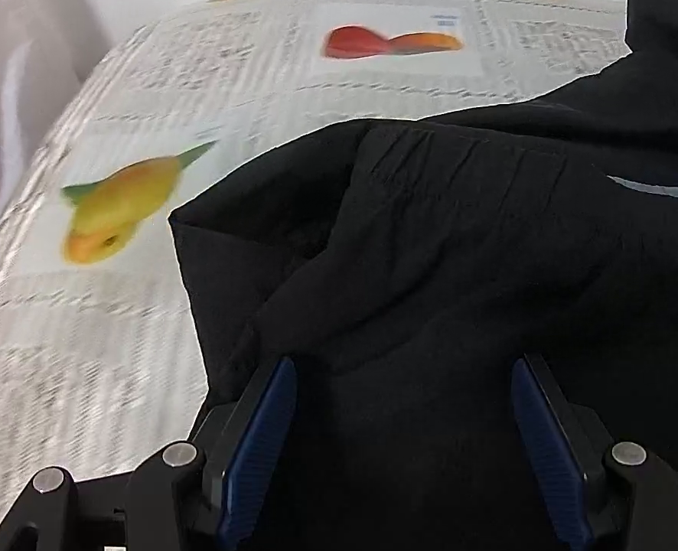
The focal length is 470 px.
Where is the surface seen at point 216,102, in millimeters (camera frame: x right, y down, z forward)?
(-66, -88, 229)

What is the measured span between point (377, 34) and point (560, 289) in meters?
0.209

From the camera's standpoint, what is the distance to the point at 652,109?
0.160 metres

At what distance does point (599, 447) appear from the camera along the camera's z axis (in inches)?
2.92

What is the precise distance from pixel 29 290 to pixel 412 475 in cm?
16.9

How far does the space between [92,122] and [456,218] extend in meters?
0.219

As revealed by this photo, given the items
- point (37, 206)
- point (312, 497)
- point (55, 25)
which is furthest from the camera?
point (55, 25)

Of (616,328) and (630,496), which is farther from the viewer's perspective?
(616,328)

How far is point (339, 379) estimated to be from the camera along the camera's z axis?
126mm

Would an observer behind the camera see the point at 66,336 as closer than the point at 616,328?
No

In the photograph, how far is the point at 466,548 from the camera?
9.9 cm

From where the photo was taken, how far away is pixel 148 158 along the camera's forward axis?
0.683 feet

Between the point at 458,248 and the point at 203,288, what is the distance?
76 mm

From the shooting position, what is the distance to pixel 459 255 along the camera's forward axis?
131 millimetres

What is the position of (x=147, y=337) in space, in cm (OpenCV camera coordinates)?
(-6.7, 2.2, 15.4)

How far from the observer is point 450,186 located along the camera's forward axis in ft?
0.445

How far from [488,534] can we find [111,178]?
0.685 feet

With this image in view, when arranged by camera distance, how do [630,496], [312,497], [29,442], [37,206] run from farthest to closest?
[37,206] → [29,442] → [312,497] → [630,496]

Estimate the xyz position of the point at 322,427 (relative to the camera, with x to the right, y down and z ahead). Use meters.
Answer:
(-0.005, 0.040, 0.121)

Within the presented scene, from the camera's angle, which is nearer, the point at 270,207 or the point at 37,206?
the point at 270,207

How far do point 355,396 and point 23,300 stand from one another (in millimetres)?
149

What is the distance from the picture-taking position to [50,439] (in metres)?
0.134

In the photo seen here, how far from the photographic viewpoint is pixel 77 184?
0.678 ft
